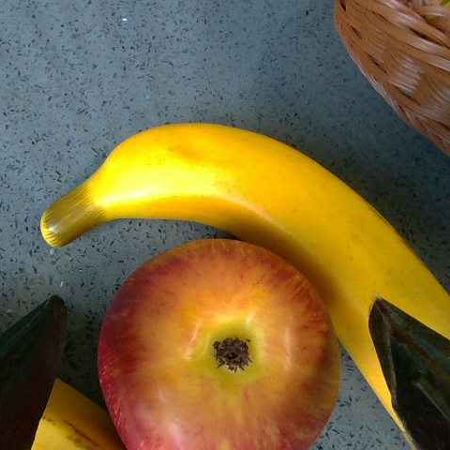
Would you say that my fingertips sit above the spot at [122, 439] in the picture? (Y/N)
Y.
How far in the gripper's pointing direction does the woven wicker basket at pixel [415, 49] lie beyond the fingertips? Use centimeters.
7.3
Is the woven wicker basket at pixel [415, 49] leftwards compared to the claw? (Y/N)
N.
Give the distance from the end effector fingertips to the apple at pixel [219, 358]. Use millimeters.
14
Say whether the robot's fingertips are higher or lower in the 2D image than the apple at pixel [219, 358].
Higher.
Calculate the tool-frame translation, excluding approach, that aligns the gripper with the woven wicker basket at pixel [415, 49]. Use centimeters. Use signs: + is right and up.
(7.7, 5.9)
